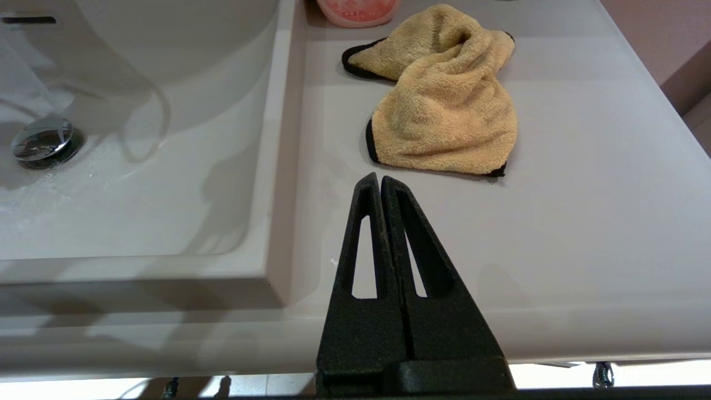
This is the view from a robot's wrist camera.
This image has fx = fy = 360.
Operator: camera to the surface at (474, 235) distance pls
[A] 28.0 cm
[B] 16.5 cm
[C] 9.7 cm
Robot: [A] 28.0 cm
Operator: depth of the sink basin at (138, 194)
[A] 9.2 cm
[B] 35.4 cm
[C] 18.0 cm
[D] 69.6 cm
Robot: [B] 35.4 cm
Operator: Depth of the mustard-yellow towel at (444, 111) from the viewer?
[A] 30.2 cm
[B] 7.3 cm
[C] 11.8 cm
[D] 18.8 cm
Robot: [A] 30.2 cm
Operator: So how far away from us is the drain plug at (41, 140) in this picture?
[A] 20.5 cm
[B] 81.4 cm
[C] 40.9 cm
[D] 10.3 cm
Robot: [C] 40.9 cm
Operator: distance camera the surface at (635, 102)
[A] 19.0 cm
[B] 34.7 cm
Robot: [B] 34.7 cm
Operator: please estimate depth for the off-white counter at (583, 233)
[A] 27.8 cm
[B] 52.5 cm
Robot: [A] 27.8 cm
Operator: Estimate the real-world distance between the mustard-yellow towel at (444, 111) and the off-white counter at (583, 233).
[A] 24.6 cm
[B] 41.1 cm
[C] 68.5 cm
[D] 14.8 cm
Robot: [D] 14.8 cm
